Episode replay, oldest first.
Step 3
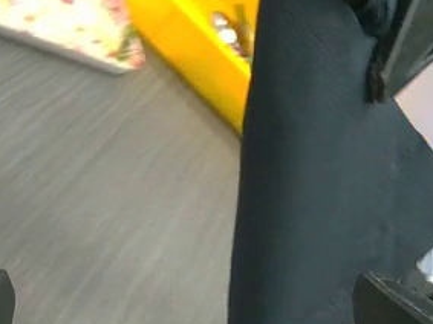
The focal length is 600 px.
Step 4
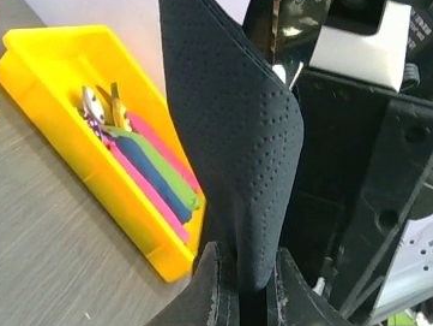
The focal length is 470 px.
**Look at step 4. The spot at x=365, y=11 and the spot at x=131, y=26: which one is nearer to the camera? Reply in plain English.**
The spot at x=365, y=11 is nearer.

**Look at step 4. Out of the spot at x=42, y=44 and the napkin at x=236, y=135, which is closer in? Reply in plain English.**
I'd say the napkin at x=236, y=135.

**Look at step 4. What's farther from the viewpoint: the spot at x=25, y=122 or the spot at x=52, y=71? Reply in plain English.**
That would be the spot at x=52, y=71.

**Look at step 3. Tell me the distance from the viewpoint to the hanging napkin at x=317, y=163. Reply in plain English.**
I'd say 190 millimeters.

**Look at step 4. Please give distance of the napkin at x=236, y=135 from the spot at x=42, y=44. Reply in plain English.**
roughly 613 millimeters

